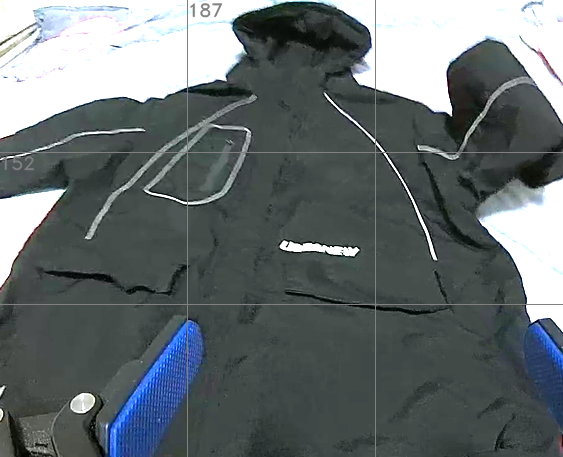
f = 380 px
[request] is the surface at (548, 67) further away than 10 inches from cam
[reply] yes
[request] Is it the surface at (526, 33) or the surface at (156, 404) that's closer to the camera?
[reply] surface at (156, 404)
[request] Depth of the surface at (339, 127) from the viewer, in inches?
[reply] 20.3
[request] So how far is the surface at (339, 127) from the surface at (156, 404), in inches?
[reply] 18.9
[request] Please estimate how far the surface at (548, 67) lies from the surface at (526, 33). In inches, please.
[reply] 5.7
